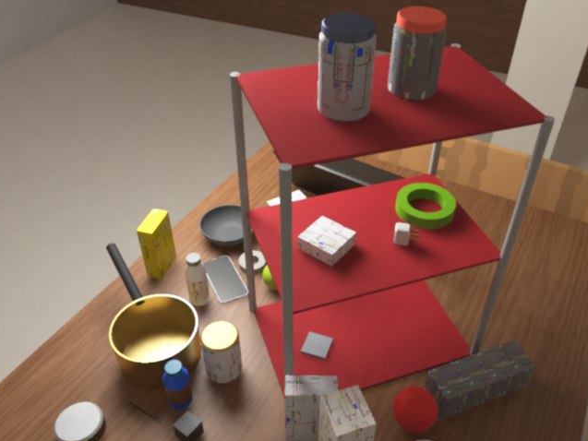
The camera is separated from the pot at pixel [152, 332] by 1263 millimetres.
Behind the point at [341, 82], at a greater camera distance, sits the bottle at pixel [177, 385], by 299 millimetres.
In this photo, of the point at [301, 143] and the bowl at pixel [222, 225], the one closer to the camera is the point at [301, 143].
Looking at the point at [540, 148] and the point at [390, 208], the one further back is the point at [390, 208].
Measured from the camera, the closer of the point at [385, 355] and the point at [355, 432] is the point at [355, 432].
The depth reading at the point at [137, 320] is 1238 millimetres.
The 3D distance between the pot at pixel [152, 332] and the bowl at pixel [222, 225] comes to 372 millimetres.
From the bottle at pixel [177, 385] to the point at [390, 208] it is 524 millimetres.
